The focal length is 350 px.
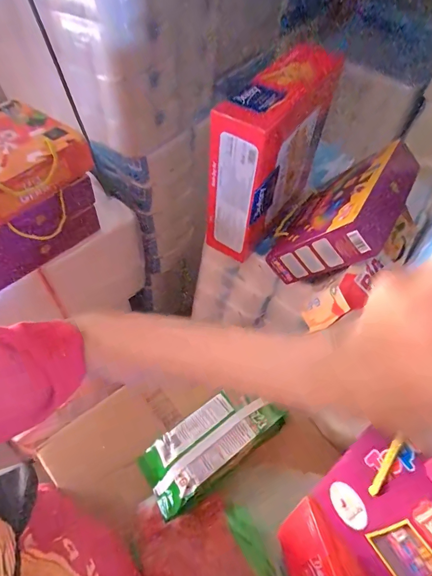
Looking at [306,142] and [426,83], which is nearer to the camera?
[306,142]

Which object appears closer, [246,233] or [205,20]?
[246,233]

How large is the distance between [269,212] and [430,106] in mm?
928

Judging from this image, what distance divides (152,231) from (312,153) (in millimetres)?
548

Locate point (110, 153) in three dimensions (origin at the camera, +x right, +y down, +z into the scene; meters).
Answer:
(-0.248, -0.317, 0.833)

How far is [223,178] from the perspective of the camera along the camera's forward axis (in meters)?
0.551

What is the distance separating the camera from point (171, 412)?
0.671 m

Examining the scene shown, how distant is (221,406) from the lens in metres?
0.602

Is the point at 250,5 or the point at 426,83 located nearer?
the point at 250,5

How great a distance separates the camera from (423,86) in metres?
1.132

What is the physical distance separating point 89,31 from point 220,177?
1.443ft

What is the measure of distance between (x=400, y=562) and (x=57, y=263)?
0.719m

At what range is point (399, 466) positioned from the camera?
0.777 feet

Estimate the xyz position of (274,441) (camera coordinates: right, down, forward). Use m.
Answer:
(0.102, 0.269, 0.620)

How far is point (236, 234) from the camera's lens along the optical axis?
2.086 feet

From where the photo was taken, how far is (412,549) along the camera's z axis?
0.240 m

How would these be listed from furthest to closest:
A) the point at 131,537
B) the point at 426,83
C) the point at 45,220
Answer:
the point at 426,83 > the point at 45,220 > the point at 131,537

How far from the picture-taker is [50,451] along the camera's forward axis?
2.003ft

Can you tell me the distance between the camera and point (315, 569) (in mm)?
391

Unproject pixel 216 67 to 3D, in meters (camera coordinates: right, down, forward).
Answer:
(0.001, -0.526, 0.843)

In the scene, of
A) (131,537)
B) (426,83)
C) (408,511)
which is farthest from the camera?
(426,83)

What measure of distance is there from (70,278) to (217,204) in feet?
1.389

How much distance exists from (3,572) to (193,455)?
0.349 meters
